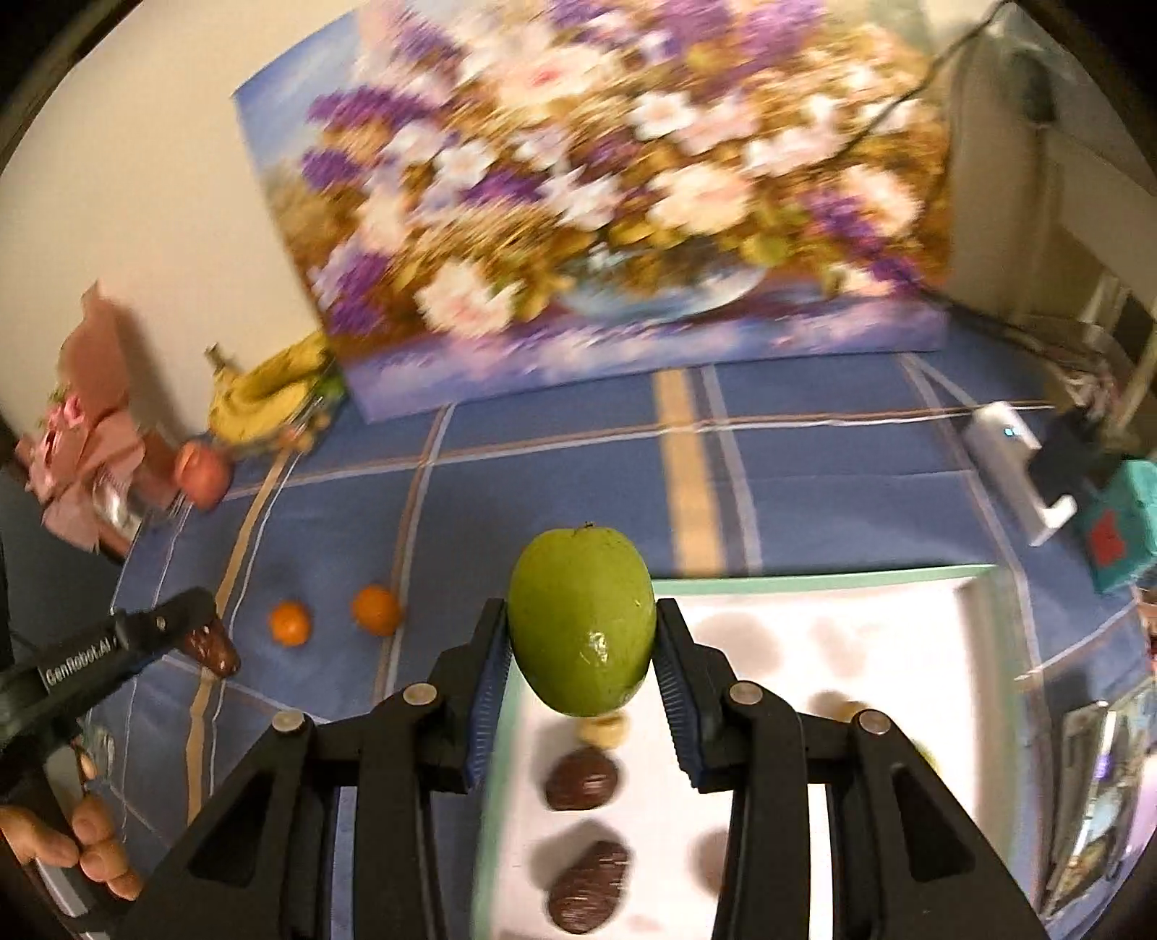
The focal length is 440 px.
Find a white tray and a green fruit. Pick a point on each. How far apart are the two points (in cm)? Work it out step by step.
White tray: pixel (868, 636), depth: about 20.7 cm
Green fruit: pixel (583, 622), depth: about 9.4 cm
Gap in the image plane: about 17.6 cm
Depth gap = 20.7 - 9.4 = 11.3 cm
Distance = sqrt(gap in the image plane^2 + depth gap^2) = sqrt(17.6^2 + 11.3^2) = 20.9 cm
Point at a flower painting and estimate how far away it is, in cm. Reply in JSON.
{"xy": [615, 188], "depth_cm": 26.4}
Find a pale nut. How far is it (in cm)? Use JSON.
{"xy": [602, 731], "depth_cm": 19.9}
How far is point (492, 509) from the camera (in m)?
0.319
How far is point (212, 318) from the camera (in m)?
0.394
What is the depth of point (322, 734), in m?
0.064
